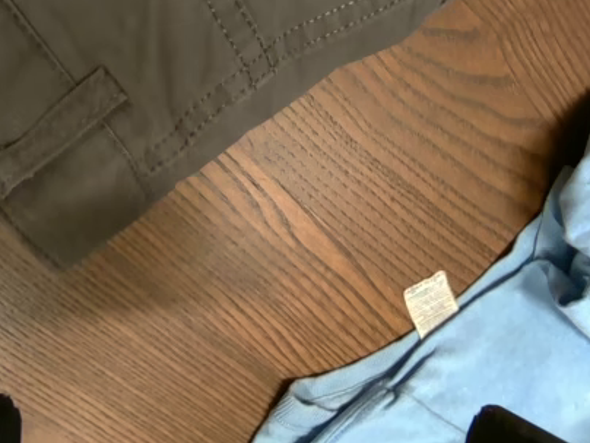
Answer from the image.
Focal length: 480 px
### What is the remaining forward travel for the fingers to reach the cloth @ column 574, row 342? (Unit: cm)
16.4 centimeters.

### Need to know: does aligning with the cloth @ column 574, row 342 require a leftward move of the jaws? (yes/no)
No.

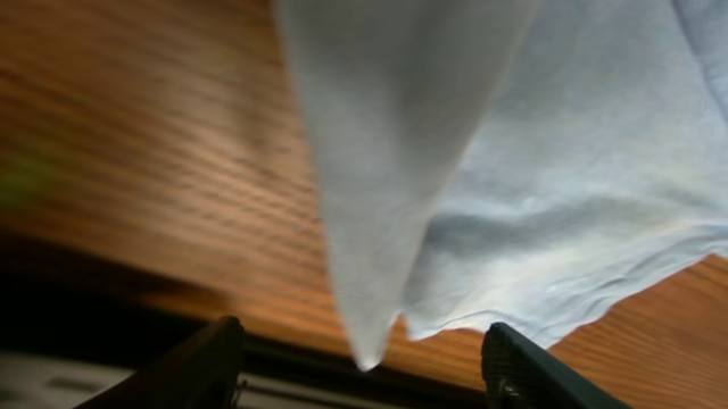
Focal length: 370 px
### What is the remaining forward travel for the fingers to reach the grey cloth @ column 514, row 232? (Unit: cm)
4.2 centimeters.

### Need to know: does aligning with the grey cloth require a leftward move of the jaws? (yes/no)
No.

